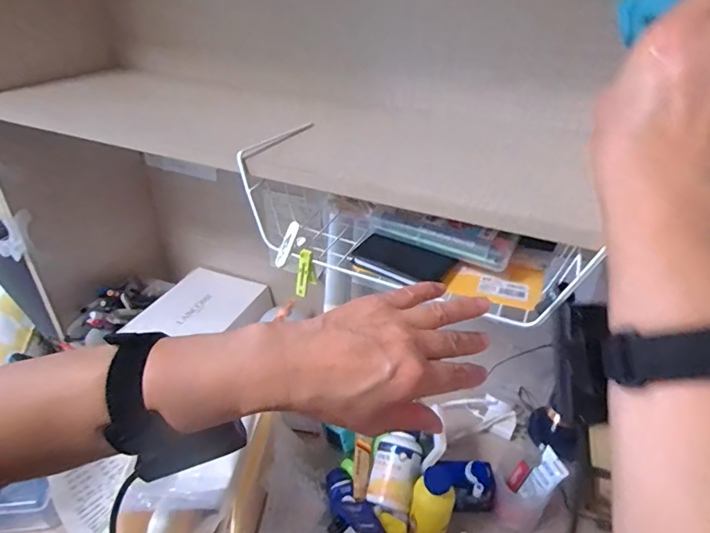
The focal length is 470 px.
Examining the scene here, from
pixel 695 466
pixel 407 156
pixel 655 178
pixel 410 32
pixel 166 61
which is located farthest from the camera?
pixel 166 61

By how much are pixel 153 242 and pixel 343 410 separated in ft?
2.614

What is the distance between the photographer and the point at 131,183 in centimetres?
87.6

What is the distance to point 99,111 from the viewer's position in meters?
0.748

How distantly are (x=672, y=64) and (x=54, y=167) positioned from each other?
0.877m

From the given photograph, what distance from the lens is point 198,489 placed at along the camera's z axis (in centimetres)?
52.6

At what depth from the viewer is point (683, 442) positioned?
0.656 ft

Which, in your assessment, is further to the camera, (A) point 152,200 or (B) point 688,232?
(A) point 152,200

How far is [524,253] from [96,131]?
679 mm

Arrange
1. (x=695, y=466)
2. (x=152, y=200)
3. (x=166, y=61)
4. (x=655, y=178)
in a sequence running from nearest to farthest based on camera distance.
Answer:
1. (x=695, y=466)
2. (x=655, y=178)
3. (x=166, y=61)
4. (x=152, y=200)

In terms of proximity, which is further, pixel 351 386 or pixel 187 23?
pixel 187 23

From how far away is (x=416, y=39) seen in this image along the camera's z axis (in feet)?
2.055

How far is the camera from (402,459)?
2.241 feet

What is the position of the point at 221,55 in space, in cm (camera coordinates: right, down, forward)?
(-20.7, -32.7, 72.4)

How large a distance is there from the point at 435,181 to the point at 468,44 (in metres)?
0.183

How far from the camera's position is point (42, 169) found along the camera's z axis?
78.4cm

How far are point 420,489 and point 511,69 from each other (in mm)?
570

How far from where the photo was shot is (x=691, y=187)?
21.9 cm

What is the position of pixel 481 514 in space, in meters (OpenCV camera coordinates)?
(0.188, 0.368, 0.692)

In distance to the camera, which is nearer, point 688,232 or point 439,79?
point 688,232

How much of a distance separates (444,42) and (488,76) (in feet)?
0.241

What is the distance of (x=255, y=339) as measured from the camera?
28.2 cm

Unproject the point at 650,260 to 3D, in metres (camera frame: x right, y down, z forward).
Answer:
(0.140, -0.003, 0.222)
